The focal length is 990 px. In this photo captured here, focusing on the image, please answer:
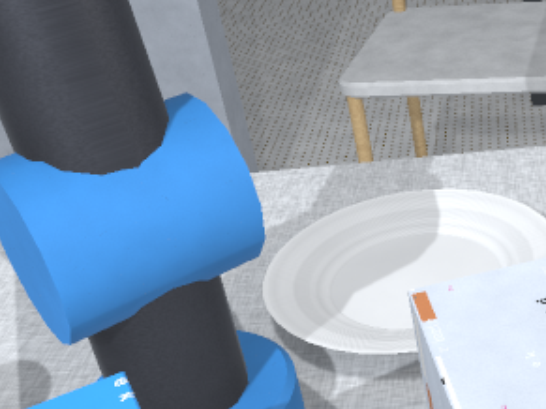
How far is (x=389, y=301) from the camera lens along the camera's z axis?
64.6cm

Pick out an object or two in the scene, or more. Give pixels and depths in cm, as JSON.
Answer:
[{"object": "plate", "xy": [389, 256], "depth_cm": 69.5}]

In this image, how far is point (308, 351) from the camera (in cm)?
62.4

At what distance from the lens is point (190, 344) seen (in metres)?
0.508

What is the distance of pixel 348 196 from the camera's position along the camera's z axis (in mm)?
796

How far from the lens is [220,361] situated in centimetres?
52.4
